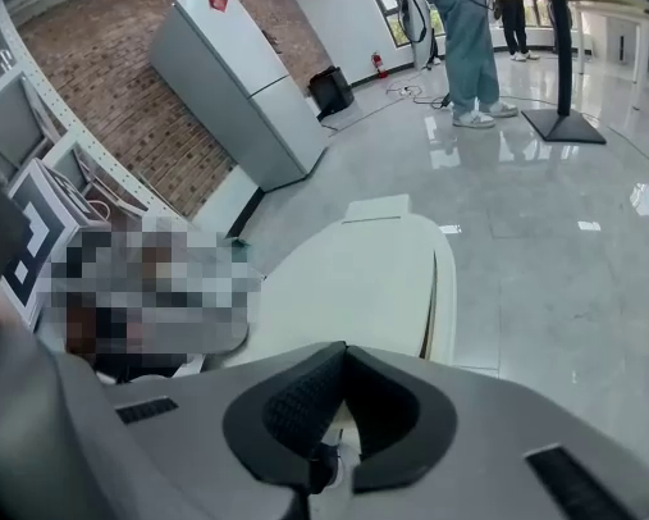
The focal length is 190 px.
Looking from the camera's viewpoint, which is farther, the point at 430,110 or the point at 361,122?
the point at 361,122

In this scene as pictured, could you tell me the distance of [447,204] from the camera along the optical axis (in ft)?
2.068

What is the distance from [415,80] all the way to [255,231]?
249.5cm

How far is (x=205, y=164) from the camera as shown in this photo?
124.7 centimetres

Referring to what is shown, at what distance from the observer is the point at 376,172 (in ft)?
3.176

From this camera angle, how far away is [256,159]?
1.305 meters

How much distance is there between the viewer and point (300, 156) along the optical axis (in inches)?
48.04

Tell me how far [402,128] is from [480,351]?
1.357 meters

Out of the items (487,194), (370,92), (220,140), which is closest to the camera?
(487,194)

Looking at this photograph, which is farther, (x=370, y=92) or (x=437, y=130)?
(x=370, y=92)

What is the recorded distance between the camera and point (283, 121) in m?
1.070

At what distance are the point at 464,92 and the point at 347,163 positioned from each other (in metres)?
0.805

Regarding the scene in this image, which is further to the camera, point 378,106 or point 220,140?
point 378,106

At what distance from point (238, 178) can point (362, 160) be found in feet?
3.288

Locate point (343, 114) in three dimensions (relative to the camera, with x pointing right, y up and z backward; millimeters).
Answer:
(185, 1701, -1917)

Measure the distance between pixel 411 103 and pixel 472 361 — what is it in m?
1.894

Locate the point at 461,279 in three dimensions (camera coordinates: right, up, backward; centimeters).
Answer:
(39.7, -6.2, -47.9)

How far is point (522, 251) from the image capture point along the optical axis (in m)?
0.398

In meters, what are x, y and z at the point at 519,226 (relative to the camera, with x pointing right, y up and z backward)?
(0.619, 0.104, -0.433)

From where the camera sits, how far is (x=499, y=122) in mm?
658

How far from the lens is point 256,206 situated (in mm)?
1581

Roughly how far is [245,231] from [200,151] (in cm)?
68.9

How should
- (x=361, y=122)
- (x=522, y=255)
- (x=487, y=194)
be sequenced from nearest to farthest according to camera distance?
(x=522, y=255)
(x=487, y=194)
(x=361, y=122)
